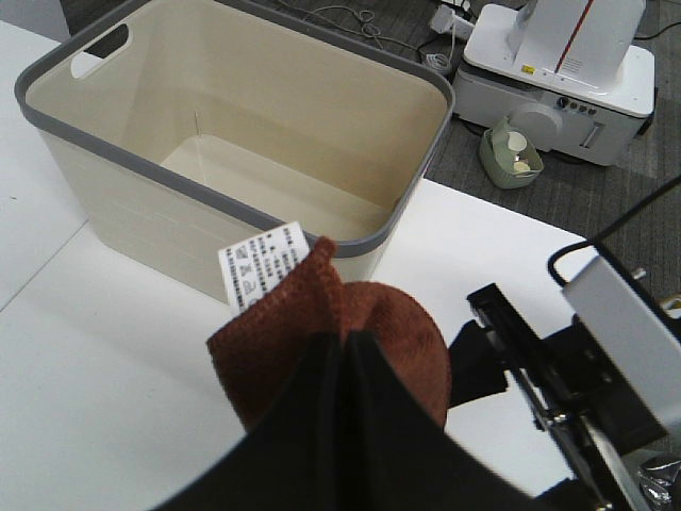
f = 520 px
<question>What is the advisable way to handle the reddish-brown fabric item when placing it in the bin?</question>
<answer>Keep a firm hold on the fabric, lift it clear of the bin's rim, and release it once it is over the opening.</answer>
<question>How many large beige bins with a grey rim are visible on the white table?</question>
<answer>There is one large beige bin with a grey rim.</answer>
<question>How far does the white tag at pixel (264,264) lie from the point of view of this shot? Use cm.</question>
<answer>Around 13.8 cm</answer>
<question>ok so point (458,263) and point (542,181), which one is further away from the camera in this shot</question>
<answer>Point (542,181)</answer>
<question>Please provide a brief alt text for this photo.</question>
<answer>Gripper holding reddish-brown fabric near a beige bin</answer>
